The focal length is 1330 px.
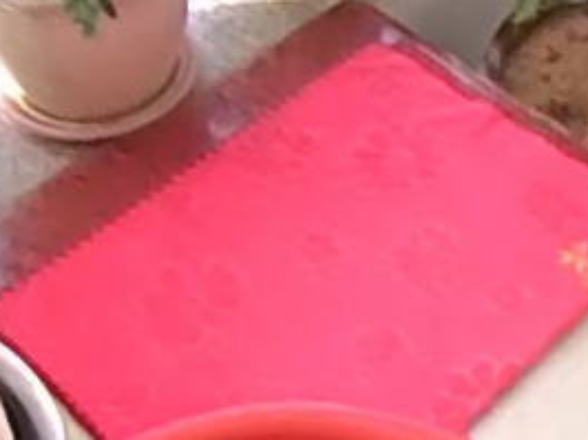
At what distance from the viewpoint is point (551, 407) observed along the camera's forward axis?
1038mm

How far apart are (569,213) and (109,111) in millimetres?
428

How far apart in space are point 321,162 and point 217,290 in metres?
0.17

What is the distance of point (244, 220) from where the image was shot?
3.862 feet

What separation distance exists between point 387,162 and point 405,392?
242mm

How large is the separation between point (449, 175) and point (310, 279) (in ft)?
0.54

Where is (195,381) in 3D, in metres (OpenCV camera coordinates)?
(-0.076, 0.127, 1.074)

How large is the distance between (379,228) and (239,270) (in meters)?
0.13

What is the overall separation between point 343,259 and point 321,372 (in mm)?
112

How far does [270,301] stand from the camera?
1.12 meters

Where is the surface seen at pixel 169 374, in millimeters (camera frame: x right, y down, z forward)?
(-97, 121, 1075)

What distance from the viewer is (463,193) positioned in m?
1.18

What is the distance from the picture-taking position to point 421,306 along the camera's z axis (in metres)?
1.12

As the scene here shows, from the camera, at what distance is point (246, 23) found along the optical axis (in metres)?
1.42

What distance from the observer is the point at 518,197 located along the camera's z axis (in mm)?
1163

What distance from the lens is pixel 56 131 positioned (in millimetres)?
1258

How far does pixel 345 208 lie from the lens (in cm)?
118.0

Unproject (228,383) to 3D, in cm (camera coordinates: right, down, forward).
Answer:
(-5.1, 12.9, 107.8)
